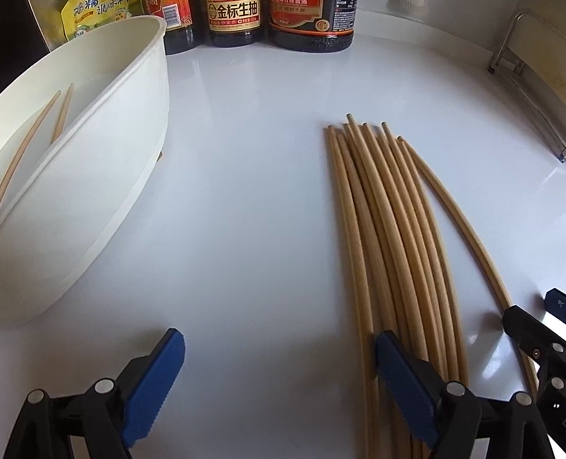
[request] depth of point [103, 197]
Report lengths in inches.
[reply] 4
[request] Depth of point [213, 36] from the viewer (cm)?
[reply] 25
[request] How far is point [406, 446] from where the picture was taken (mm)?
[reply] 86
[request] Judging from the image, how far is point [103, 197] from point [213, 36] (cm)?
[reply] 26
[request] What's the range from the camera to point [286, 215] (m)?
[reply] 0.15
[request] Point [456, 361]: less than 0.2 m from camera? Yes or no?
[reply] Yes.
